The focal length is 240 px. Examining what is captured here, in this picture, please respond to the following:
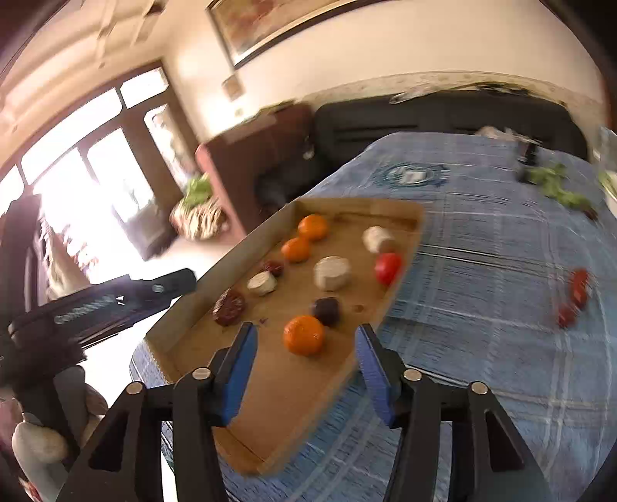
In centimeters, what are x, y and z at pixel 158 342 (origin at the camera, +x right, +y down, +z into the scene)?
(-17.0, 8.9, 22.6)

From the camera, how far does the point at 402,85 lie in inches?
44.28

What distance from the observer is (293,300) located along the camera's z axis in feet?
0.795

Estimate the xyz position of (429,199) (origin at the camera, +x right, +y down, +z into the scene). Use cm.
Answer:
(19.3, -10.4, 32.0)

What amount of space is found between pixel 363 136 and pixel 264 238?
135.6 centimetres

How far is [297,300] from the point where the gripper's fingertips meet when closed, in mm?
113

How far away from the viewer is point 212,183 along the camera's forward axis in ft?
4.785

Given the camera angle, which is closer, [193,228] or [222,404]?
[222,404]

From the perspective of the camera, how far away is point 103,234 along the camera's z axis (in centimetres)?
226.6

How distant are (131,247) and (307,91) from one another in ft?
9.322

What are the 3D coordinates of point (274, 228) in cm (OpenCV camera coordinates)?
(-4.5, -5.5, 34.3)

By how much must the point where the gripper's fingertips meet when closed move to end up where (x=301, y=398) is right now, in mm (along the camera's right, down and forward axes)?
(-4, 64, 31)

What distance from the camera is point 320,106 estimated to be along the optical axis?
5.336ft

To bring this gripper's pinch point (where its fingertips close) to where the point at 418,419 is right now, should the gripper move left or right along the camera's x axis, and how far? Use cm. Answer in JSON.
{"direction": "right", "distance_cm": 3.0}

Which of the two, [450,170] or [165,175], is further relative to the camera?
[165,175]

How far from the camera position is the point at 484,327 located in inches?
6.11

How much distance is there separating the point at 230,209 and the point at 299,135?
76.7 centimetres

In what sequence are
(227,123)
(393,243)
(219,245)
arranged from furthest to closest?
(227,123) → (219,245) → (393,243)

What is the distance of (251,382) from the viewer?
0.595 feet

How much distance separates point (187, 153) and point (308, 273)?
349.8cm

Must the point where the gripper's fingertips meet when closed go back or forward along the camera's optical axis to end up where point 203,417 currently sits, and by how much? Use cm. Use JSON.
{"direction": "back", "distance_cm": 7.3}

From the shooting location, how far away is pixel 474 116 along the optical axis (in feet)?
2.682

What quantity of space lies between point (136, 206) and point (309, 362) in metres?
3.322

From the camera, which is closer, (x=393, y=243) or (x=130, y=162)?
(x=393, y=243)

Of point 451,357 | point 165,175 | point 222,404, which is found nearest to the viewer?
point 222,404

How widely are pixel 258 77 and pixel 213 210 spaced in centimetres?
139.8

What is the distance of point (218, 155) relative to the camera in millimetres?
1286
